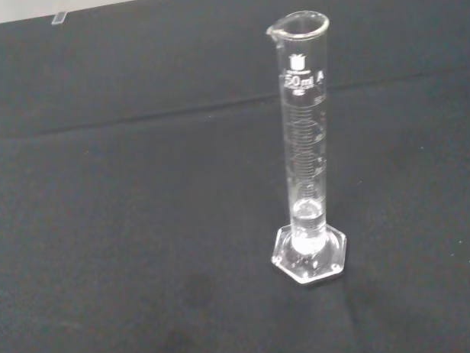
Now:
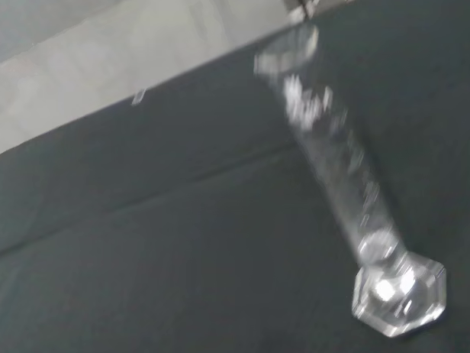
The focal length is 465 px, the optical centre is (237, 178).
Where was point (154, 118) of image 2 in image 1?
[77, 46]
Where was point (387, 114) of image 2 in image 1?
hidden
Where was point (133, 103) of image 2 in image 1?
[52, 24]
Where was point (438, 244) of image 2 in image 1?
[344, 218]
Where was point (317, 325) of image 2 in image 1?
[235, 268]
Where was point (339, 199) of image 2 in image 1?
[295, 163]
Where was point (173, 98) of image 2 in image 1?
[101, 30]
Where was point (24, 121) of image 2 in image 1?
out of view
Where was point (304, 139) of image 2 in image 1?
[287, 105]
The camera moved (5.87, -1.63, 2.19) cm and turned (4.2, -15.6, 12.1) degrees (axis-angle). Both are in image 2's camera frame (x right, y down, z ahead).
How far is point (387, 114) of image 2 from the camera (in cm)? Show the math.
Same point in image 1: hidden, so can't triangulate
Depth by eye ≈ 47.1 cm
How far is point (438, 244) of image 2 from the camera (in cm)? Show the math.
Same point in image 1: (344, 218)
Lens distortion: small
Corrected for the turn = (344, 218) rotated by (-4.2, 15.6, -12.1) degrees = (502, 218)
Shift in x = 502 - 438 = 64 px
Pixels from centre = 502 - 237 = 265 px
Depth = (focal length · move right - pixels from centre · move ahead) / shift = (465 · 5.87 - 265 · 2.19) / 64 = (2729.55 - 580.35) / 64 = 2149.2 / 64 = 33.6 cm
